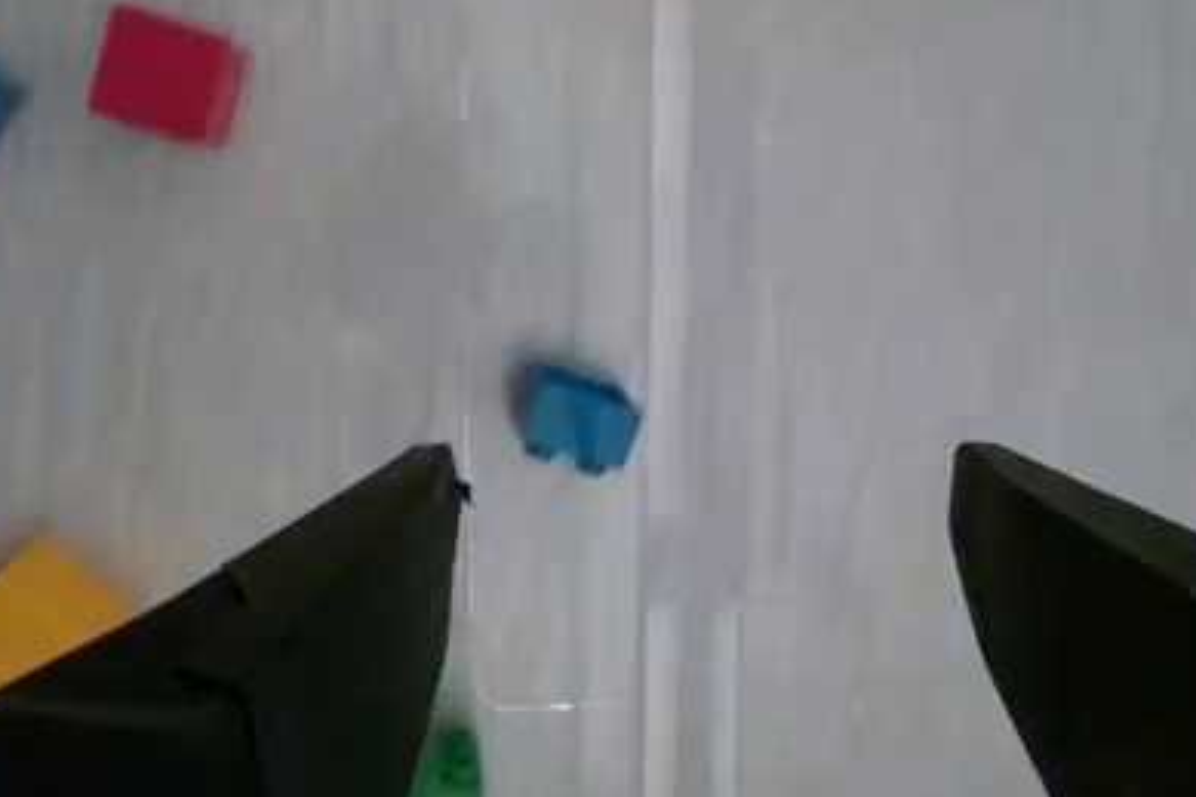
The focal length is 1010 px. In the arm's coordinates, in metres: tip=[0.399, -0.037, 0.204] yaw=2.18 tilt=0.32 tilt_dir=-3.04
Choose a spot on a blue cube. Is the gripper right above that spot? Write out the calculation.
Blue cube: at (576, 416)
Where the gripper would land: (523, 331)
Gap right in the image ~ 0.012 m
Gap up in the image ~ -0.022 m
Image right, in the arm's axes = (cos(yaw), sin(yaw)) = (cos(2.18), sin(2.18)) = (-0.572, 0.820)
Image up, in the arm's axes = (-sin(yaw), cos(yaw)) = (-0.820, -0.572)
Move = gap right * image right + gap up * image up = 0.012 * (-0.572, 0.820) + (-0.022) * (-0.820, -0.572) = (0.011, 0.022) m
Target = tip + move = (0.399, -0.037) + (0.011, 0.022) = (0.410, -0.015) m
Distance to move = sqrt(0.011**2 + 0.022**2) = 0.025 m
Lined up (within 0.02 m)? 0.025 >= 0.02, so no
